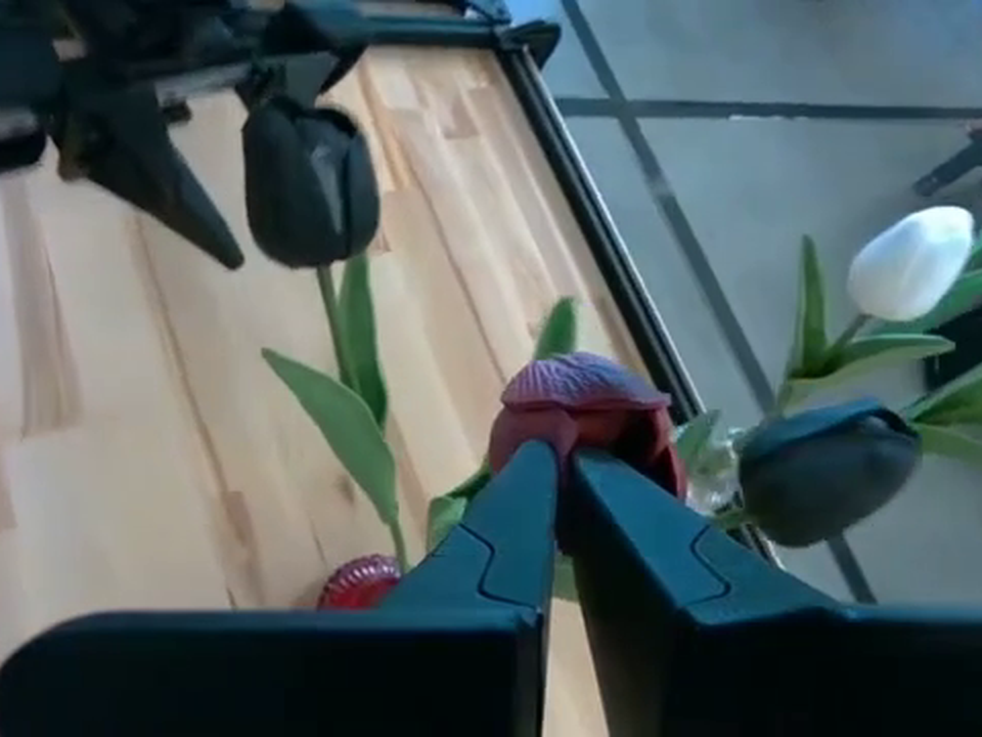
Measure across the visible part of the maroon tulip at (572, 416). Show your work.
Physical size ≈ 2.8 cm
Opposite edges: (503, 407), (669, 430)
Apparent size = sqrt((669 - 503)^2 + (430 - 407)^2) = 168 px
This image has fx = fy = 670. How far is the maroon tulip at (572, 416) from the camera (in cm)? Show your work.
Distance from the camera = focal length * physical size / apparent size = 670 * 2.8 / 168 = 11.2 cm
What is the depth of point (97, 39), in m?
0.259
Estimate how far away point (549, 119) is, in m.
0.630
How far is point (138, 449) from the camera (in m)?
0.385
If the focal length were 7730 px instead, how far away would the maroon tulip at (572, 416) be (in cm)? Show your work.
Distance from the camera = focal length * physical size / apparent size = 7730 * 2.8 / 168 = 128.8 cm
